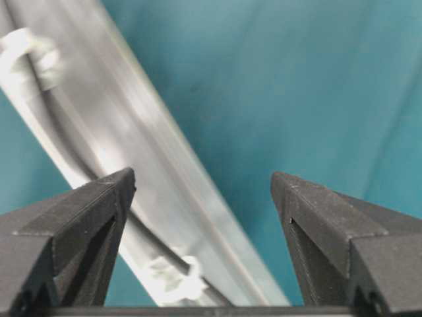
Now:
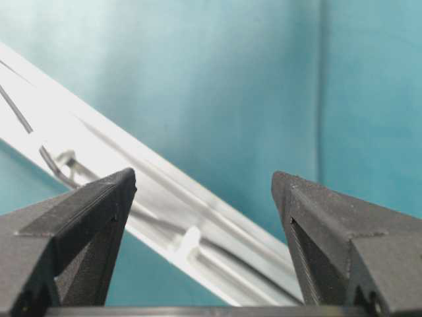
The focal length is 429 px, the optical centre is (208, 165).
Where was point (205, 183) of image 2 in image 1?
[214, 180]
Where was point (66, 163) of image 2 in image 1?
[37, 94]
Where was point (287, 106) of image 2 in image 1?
[349, 116]
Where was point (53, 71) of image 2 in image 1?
out of view
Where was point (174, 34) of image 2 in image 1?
out of view
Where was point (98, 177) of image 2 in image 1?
[77, 131]
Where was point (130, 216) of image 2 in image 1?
hidden
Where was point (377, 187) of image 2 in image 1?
hidden
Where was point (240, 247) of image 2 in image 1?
[234, 289]
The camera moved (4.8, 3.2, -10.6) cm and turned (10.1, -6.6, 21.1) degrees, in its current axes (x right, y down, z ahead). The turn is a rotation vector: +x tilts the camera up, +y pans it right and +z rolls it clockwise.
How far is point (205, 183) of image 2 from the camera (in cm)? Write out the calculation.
Match in image 1: (214, 180)
Lens distortion: small
With the camera's turn undone = (214, 180) rotated by (-10.1, 6.6, -21.1) degrees = (283, 243)
Parallax in x = 283 − 205 = 78 px
Pixels from centre = 283 − 208 = 75 px
Depth = (focal length × move right − pixels from centre × move ahead) ÷ parallax = (429 × 4.8 − 75 × (-10.6)) ÷ 78 = (2059.2 − (-795)) ÷ 78 = 2854.2 ÷ 78 = 36.6 cm
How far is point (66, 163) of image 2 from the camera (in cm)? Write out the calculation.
Match in image 1: (37, 94)
Lens distortion: small
With the camera's turn undone = (37, 94) rotated by (-10.1, 6.6, -21.1) degrees = (91, 225)
Parallax in y = 225 − 163 = 62 px
Pixels from centre = 225 − 165 = 60 px
Depth = (focal length × move down − pixels from centre × move ahead) ÷ parallax = (429 × 3.2 − 60 × (-10.6)) ÷ 62 = (1372.8 − (-636)) ÷ 62 = 2008.8 ÷ 62 = 32.4 cm
